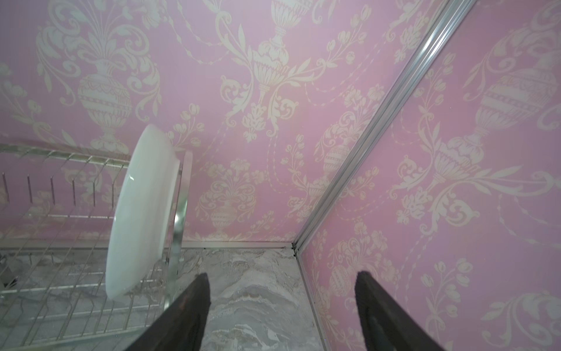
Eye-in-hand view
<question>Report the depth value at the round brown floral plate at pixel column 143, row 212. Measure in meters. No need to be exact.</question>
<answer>0.19 meters</answer>
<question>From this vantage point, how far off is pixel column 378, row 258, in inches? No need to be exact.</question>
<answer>20 inches</answer>
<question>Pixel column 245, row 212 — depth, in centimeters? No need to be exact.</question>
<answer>65 centimeters</answer>
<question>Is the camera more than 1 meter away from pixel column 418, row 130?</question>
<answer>No</answer>
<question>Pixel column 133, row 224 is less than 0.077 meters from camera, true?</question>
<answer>No</answer>
